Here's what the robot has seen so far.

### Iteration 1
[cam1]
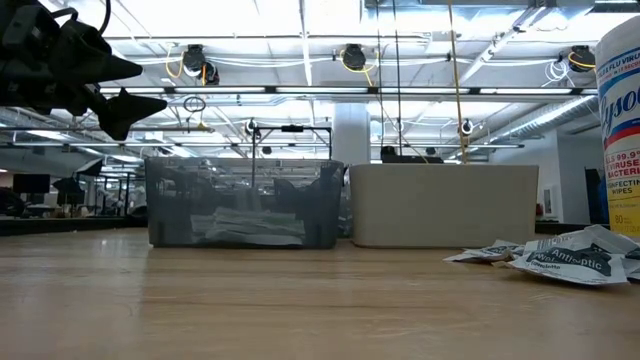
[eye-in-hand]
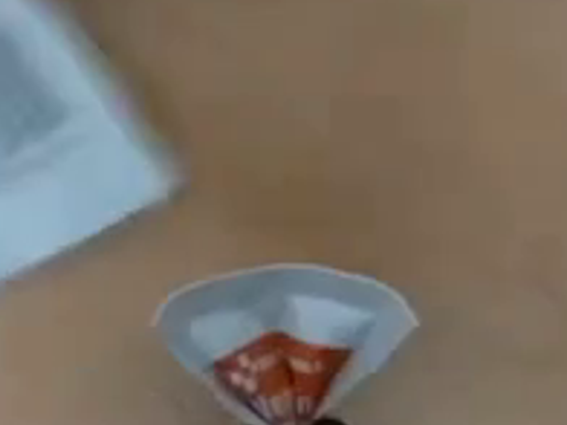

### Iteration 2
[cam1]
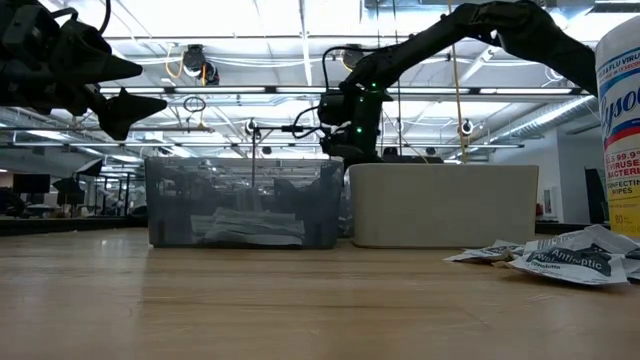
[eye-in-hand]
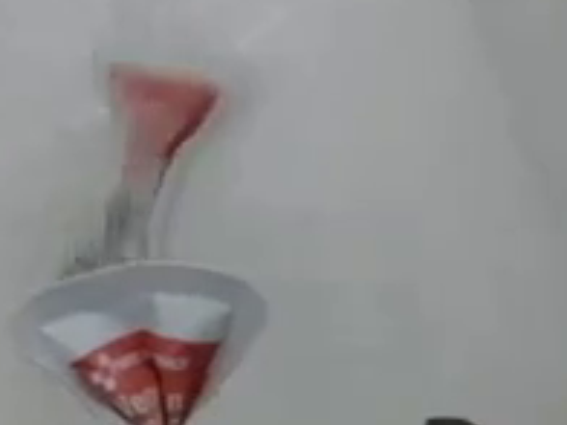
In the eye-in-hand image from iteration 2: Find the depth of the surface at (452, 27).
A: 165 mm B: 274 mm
A

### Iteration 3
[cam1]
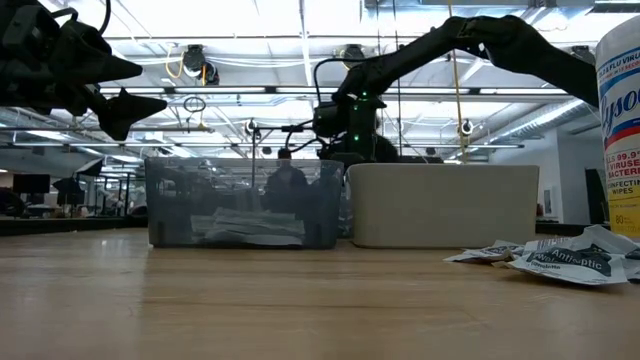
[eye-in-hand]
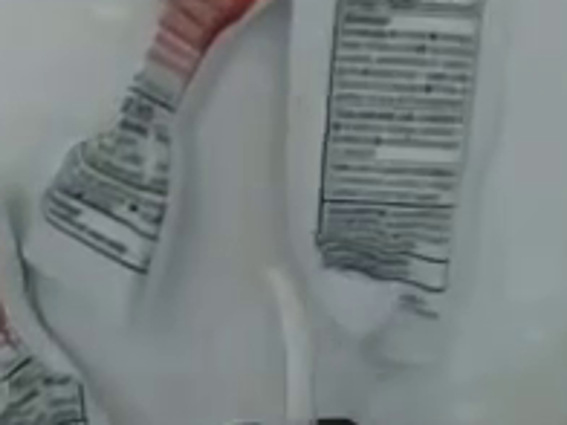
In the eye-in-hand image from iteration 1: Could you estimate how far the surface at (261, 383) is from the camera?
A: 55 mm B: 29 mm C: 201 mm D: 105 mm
D
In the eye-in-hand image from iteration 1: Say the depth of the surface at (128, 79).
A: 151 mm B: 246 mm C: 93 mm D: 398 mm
C
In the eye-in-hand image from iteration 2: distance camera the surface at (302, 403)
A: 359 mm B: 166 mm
B
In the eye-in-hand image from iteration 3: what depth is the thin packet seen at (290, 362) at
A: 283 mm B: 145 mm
B
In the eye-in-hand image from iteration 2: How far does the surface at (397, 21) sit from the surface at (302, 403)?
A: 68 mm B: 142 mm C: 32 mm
A
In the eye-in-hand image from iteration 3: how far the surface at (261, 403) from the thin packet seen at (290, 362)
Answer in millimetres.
8 mm
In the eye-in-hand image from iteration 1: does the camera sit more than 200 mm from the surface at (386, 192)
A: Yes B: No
B
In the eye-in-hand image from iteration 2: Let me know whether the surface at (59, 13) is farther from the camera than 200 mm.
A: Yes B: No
B
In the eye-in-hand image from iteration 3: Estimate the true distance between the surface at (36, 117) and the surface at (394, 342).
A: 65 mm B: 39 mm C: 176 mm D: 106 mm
A
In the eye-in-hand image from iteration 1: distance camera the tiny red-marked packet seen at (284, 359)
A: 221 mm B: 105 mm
B
